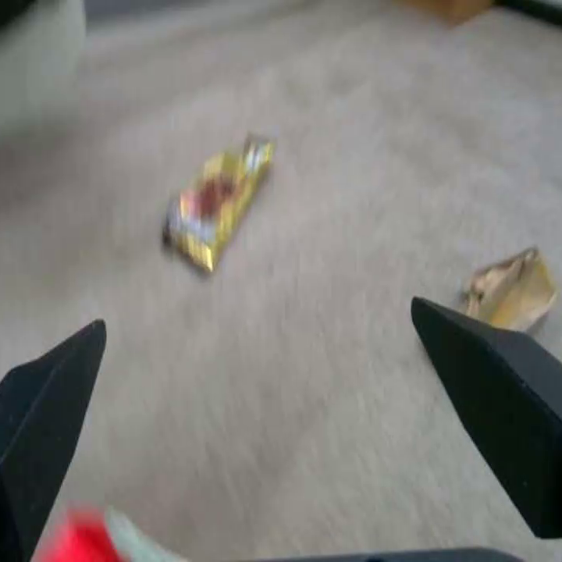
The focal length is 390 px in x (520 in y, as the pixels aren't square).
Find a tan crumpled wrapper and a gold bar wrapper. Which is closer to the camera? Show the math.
Tan crumpled wrapper: at (512, 290), depth: about 40.0 cm
Gold bar wrapper: at (218, 200), depth: about 48.1 cm
Compare the depths: 40.0 < 48.1
Closer to the camera: tan crumpled wrapper
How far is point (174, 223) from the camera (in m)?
0.447
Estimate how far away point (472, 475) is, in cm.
32.0
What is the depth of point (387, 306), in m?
0.425
